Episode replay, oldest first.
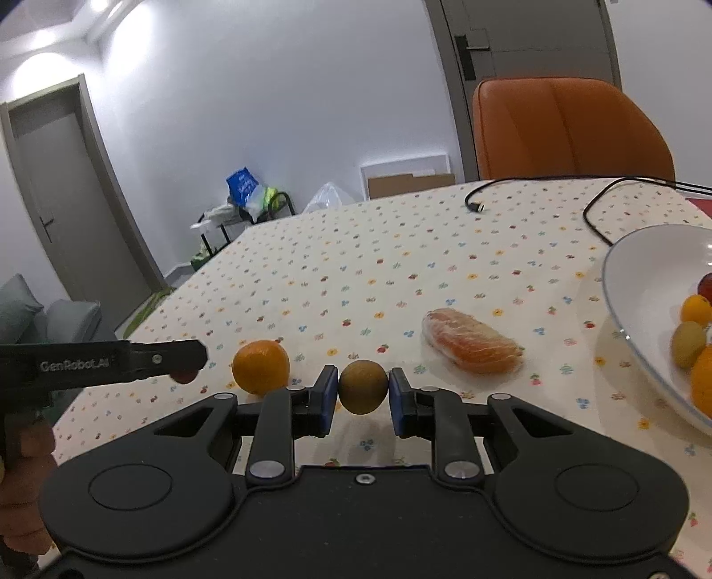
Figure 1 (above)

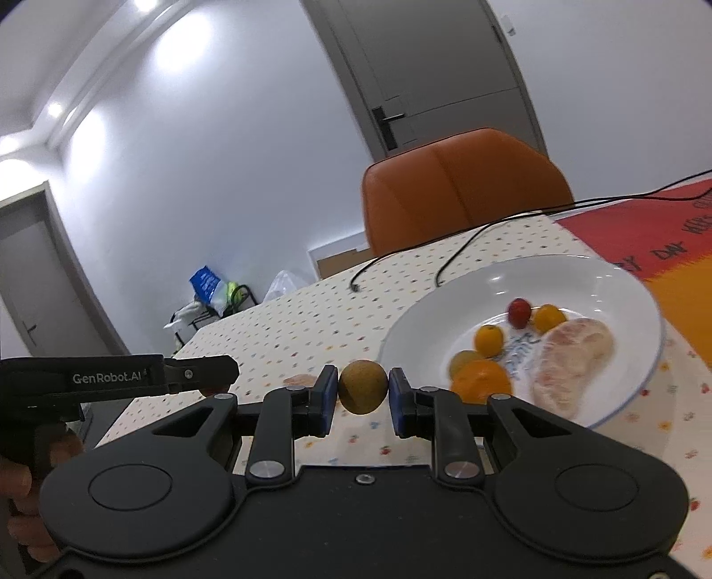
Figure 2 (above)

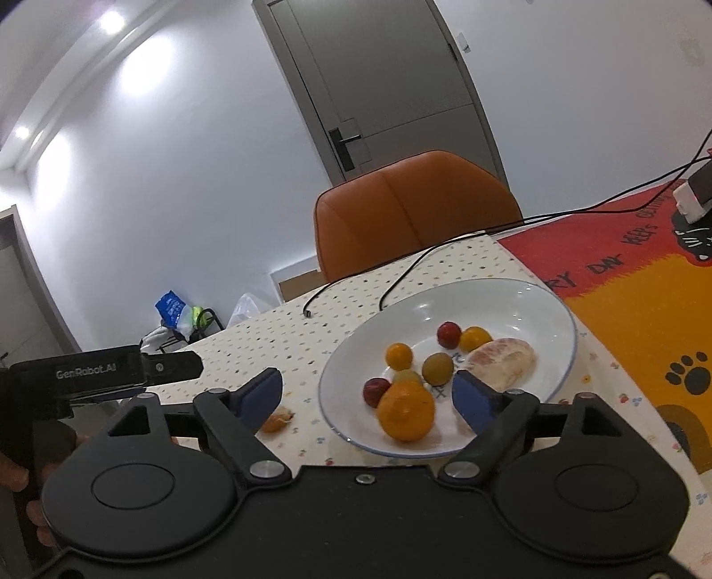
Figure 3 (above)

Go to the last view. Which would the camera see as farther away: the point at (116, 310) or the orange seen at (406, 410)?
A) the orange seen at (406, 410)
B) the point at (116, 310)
B

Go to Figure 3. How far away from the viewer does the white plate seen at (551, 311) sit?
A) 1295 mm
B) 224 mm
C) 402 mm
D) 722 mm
B

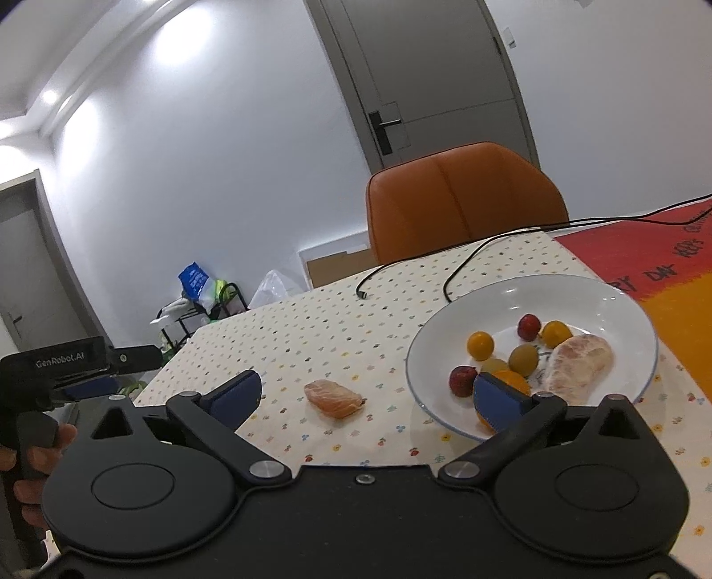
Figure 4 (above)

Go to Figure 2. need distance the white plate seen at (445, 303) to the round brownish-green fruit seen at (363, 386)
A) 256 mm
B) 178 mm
B

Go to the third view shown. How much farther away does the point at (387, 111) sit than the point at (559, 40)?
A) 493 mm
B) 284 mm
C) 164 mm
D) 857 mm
D

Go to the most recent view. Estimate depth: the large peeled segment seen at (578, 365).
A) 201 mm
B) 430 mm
A

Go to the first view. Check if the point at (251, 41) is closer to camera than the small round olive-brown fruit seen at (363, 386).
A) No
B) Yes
A

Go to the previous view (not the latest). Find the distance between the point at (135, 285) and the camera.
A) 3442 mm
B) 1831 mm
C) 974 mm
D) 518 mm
B

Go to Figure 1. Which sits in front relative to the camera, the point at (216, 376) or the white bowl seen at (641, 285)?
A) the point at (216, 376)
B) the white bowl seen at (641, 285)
B

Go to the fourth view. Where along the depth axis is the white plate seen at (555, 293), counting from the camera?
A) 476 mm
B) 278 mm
B

